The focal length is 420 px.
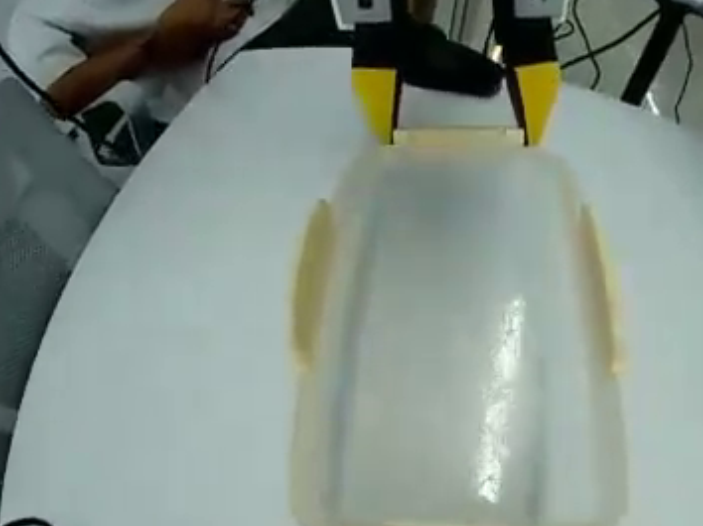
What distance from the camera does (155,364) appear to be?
232 millimetres

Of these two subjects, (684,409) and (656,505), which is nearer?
(656,505)

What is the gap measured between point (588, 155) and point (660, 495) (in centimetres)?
27.5

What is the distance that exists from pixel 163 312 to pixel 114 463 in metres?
0.098

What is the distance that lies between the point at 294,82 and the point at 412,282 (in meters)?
0.285

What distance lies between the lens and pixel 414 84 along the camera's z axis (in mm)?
373

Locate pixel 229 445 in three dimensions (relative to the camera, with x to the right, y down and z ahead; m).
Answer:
(-0.069, 0.091, 0.200)

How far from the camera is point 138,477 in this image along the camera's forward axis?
0.636 ft

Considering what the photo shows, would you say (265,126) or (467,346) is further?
(265,126)

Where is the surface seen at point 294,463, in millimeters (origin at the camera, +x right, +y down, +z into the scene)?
(-32, 98, 192)

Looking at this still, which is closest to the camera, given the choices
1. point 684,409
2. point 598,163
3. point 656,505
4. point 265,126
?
point 656,505

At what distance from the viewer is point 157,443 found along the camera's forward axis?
204 mm

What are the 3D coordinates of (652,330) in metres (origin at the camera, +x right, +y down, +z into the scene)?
(0.190, 0.036, 0.214)

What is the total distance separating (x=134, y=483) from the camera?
0.630ft

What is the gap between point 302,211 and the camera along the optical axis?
0.939 feet

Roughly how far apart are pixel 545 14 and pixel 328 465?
0.729ft

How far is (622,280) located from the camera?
9.34 inches

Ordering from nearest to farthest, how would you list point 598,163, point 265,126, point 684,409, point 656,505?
1. point 656,505
2. point 684,409
3. point 598,163
4. point 265,126

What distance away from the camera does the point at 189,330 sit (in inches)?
9.55

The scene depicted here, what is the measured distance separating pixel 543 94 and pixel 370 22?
0.084m

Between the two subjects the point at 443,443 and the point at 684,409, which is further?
the point at 684,409

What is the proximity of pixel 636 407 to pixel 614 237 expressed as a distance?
129 millimetres

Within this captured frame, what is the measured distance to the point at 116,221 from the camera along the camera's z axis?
309 mm
